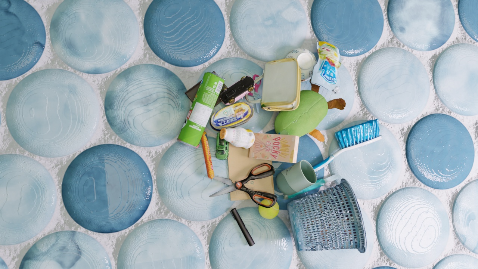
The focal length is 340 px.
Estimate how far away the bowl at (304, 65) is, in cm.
114.6
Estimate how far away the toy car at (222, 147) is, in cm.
110.1
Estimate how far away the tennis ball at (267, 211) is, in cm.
109.4
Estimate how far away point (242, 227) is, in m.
1.09
